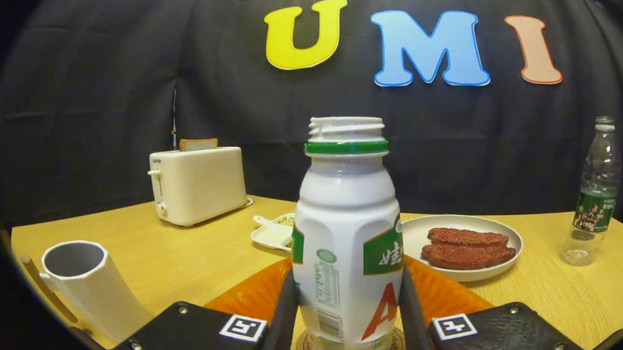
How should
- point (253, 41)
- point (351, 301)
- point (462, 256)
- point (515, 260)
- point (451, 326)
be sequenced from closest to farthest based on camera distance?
point (451, 326), point (351, 301), point (515, 260), point (462, 256), point (253, 41)

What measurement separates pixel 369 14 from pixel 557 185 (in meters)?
0.896

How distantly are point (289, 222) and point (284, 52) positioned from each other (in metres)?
0.703

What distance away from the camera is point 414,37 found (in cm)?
59.9

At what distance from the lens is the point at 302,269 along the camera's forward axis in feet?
0.350

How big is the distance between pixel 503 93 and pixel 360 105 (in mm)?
446

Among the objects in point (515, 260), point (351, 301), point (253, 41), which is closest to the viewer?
point (351, 301)

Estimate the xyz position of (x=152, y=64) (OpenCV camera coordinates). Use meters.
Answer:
(-0.835, -0.604, 0.939)

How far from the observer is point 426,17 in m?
0.566

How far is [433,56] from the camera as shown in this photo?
0.587 meters

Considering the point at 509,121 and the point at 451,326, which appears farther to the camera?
the point at 509,121

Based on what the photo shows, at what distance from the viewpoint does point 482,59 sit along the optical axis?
52.6 centimetres

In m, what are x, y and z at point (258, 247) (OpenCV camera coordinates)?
(-0.094, 0.140, 0.400)

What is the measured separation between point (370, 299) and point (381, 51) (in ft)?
2.526

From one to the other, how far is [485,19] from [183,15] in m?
1.469

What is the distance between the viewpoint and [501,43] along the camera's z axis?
48.3 cm

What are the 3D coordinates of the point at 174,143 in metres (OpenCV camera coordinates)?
(-0.716, -0.171, 1.141)

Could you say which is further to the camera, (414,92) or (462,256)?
(414,92)

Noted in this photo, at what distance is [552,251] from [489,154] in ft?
1.433

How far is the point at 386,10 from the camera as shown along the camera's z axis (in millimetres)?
617

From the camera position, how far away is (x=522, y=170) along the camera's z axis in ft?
1.759

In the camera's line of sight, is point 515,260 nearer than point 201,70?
Yes

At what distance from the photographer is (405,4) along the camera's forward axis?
583 millimetres
